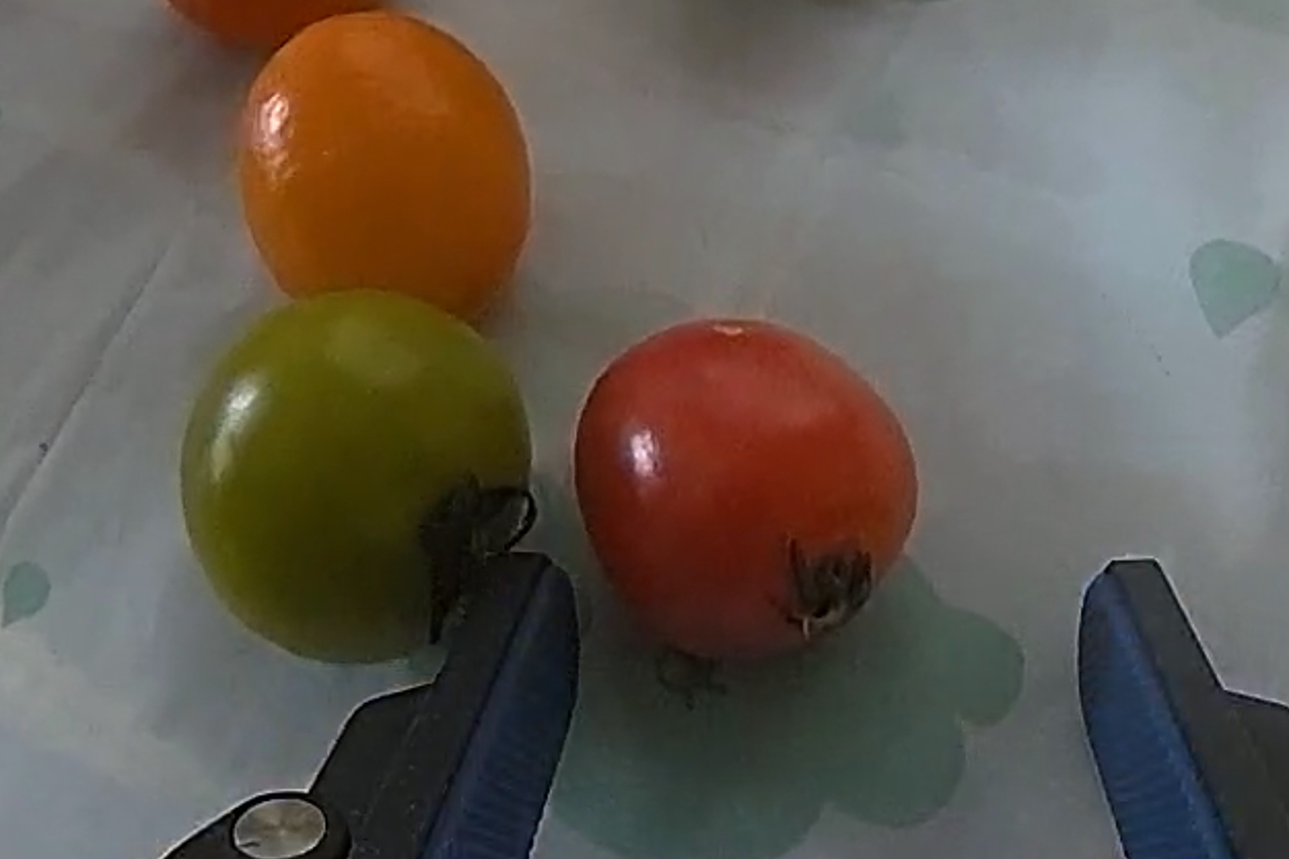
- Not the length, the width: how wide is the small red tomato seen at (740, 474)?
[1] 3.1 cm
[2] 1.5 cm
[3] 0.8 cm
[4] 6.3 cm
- [1] 3.1 cm
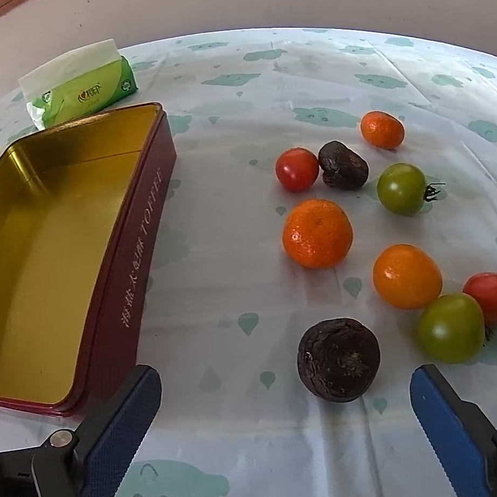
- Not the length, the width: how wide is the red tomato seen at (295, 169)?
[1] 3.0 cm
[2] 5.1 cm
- [1] 3.0 cm
